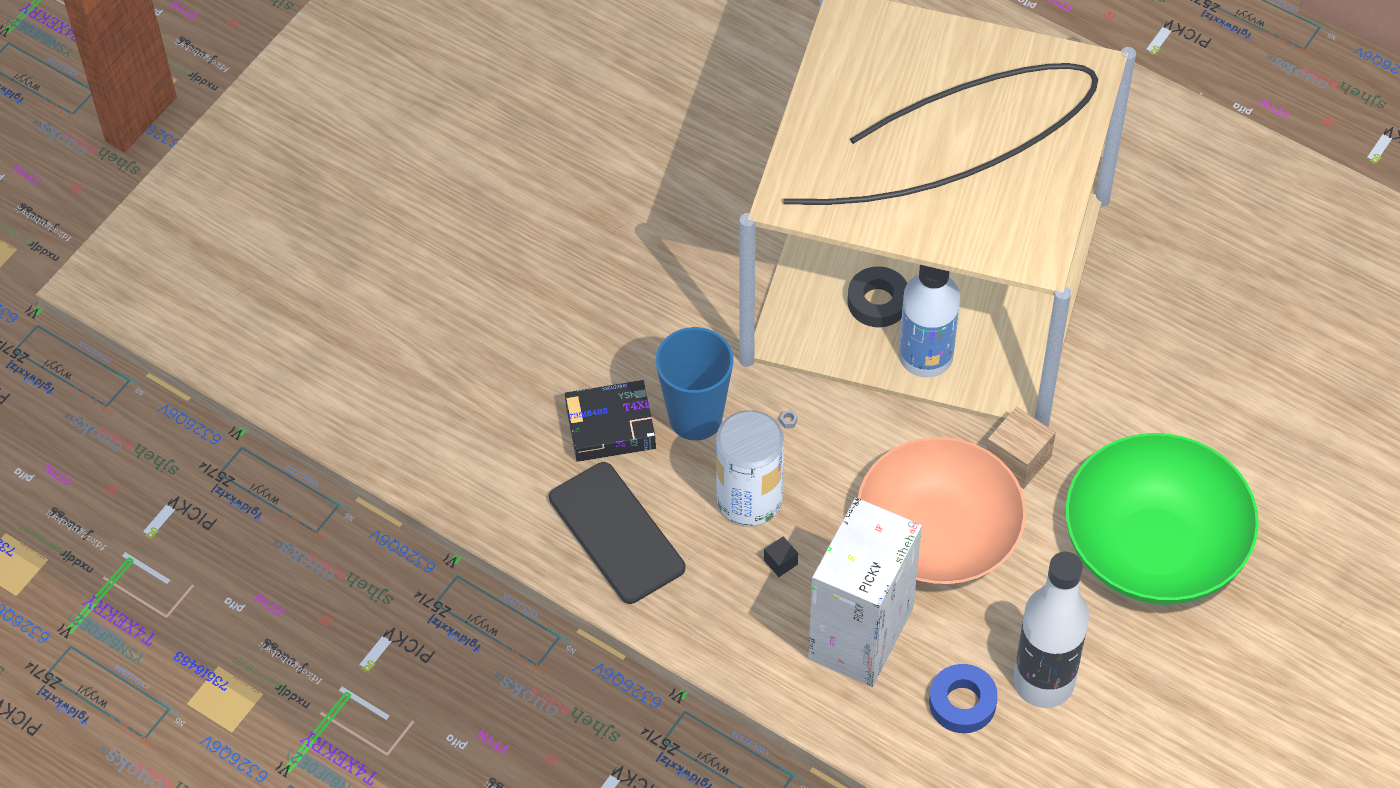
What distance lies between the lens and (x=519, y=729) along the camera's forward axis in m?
3.770

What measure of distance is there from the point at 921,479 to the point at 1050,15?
1492 mm

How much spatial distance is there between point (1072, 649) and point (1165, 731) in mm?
155

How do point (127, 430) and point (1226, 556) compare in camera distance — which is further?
point (127, 430)

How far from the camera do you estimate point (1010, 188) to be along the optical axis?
2.930 m

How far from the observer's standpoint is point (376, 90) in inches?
130.70

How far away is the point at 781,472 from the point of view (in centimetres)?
297.3

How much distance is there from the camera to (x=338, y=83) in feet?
10.910

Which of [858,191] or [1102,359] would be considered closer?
[858,191]

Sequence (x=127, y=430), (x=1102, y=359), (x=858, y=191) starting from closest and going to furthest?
(x=858, y=191) → (x=1102, y=359) → (x=127, y=430)

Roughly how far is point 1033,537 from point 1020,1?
154.2 cm

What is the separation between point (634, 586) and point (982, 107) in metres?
0.585

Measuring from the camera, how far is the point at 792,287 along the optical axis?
316.6cm

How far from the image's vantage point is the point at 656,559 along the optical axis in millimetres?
2997

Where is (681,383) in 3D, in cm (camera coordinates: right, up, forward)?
(-1.9, 1.1, 307.9)

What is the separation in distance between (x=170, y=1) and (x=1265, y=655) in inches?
83.79

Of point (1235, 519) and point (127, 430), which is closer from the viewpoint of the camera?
point (1235, 519)

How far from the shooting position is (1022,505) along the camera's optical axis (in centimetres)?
298.7

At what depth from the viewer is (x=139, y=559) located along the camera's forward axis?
3904mm

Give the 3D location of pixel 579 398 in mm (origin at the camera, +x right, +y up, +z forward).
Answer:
(-123, -5, 3076)

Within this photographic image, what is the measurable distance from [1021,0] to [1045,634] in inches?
69.87

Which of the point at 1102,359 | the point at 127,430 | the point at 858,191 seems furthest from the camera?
the point at 127,430

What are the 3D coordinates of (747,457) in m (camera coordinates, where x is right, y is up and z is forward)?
(0.046, -0.062, 2.925)
